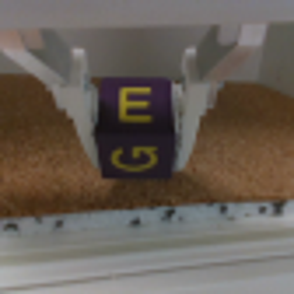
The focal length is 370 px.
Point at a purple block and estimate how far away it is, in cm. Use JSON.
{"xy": [134, 131], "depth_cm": 16.3}
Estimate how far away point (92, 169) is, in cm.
21.0
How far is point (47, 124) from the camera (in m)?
0.280
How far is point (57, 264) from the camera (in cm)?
15.5
